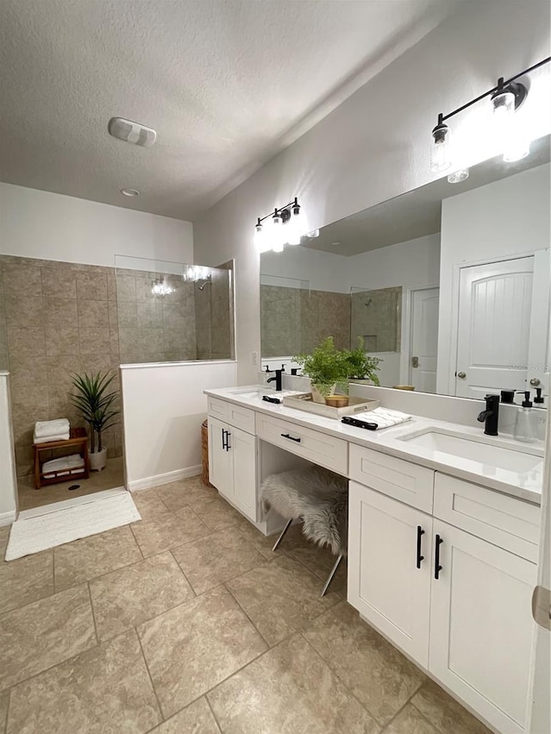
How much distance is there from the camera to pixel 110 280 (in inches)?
131

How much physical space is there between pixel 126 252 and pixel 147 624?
3.18m

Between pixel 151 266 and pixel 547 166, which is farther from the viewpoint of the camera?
pixel 151 266

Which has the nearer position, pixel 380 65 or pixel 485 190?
pixel 485 190

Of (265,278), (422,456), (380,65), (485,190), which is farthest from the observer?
(265,278)

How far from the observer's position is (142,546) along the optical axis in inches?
78.1

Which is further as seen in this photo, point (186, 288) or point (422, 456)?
point (186, 288)

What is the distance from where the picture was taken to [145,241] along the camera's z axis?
3457 mm

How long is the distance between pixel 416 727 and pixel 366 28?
2725mm

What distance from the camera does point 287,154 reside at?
7.59ft

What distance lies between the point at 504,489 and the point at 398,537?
442 millimetres

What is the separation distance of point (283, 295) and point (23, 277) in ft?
7.84

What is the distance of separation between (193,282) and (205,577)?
258cm

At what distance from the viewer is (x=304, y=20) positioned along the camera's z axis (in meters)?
1.42

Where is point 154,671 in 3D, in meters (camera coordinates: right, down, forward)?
(-0.46, 1.15, 1.23)

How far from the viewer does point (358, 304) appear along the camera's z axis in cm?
199

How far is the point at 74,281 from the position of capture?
10.3 feet

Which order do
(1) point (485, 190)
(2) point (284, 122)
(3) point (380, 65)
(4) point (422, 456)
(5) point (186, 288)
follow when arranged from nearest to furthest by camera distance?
(4) point (422, 456) → (1) point (485, 190) → (3) point (380, 65) → (2) point (284, 122) → (5) point (186, 288)

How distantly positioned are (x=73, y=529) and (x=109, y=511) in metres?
0.25

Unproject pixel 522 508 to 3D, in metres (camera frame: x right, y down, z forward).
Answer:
(0.66, 0.38, 0.87)

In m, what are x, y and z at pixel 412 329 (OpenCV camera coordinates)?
(0.72, -0.20, 1.69)

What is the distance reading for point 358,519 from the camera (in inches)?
52.4

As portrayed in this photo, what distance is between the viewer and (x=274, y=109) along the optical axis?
1.95m
